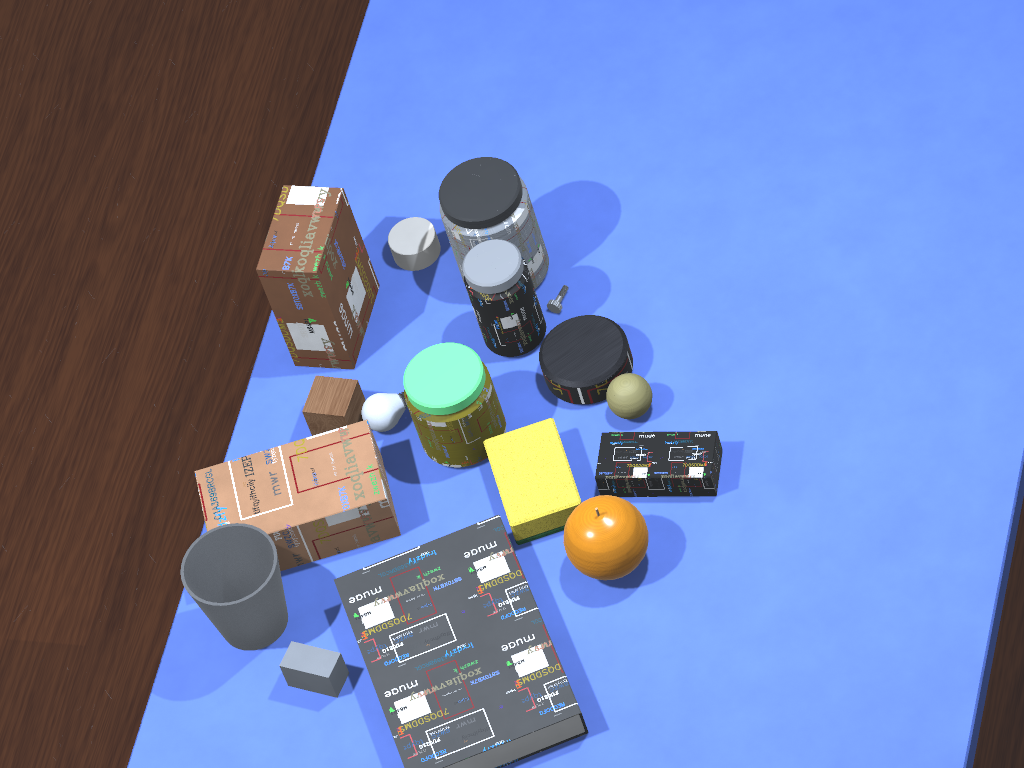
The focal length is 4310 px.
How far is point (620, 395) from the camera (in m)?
3.978
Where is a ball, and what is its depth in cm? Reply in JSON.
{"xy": [629, 396], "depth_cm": 397.6}
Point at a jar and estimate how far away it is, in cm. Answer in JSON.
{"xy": [452, 404], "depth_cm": 393.9}
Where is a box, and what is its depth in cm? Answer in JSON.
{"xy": [318, 276], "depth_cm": 400.0}
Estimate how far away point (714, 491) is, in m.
3.928
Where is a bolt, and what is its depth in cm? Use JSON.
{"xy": [555, 303], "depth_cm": 409.2}
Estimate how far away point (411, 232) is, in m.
4.167
